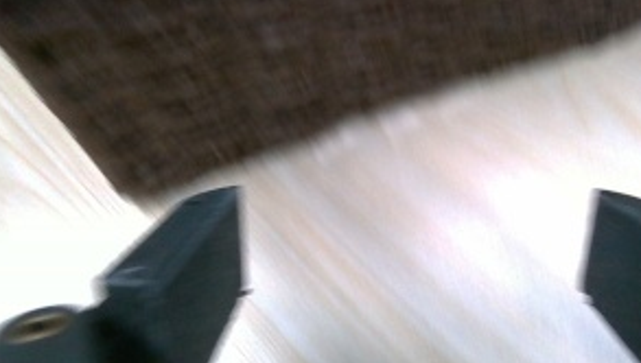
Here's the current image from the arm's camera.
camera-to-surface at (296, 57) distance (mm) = 146
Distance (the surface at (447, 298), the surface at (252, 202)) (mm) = 71
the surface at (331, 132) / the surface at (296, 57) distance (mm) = 38
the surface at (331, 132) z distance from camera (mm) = 177
